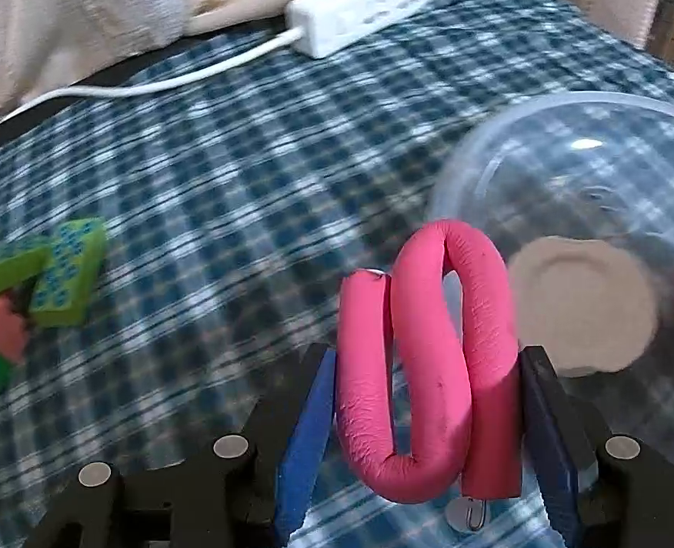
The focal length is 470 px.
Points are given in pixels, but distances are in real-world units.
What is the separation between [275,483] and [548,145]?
0.825 ft

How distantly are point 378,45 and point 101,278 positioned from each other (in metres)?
0.264

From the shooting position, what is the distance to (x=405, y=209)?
0.239 meters

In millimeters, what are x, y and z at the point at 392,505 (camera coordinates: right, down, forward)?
(17, 85, 159)

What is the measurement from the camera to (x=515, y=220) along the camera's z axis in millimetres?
226

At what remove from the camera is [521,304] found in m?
0.174

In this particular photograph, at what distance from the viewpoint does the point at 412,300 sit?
12.0cm

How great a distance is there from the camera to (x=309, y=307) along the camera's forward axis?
212 millimetres

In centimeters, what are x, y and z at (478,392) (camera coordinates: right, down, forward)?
(3.2, 2.8, 10.5)

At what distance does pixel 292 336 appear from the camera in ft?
0.670

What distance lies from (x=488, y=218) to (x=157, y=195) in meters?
0.191

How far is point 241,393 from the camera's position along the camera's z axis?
0.191 m

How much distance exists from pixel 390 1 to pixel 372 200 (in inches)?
8.47

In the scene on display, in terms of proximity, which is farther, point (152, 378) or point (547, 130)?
point (547, 130)

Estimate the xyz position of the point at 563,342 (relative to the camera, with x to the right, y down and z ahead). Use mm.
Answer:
(84, 27, 162)

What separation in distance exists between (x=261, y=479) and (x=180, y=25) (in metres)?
0.378

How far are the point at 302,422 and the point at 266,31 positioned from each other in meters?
0.379

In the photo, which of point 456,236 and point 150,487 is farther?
point 456,236

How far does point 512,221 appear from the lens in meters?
0.226

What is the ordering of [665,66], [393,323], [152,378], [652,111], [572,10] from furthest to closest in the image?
1. [572,10]
2. [665,66]
3. [652,111]
4. [152,378]
5. [393,323]

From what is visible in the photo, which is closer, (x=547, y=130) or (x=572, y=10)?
(x=547, y=130)

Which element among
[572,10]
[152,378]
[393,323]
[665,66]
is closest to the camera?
[393,323]

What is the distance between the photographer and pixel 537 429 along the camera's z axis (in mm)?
90
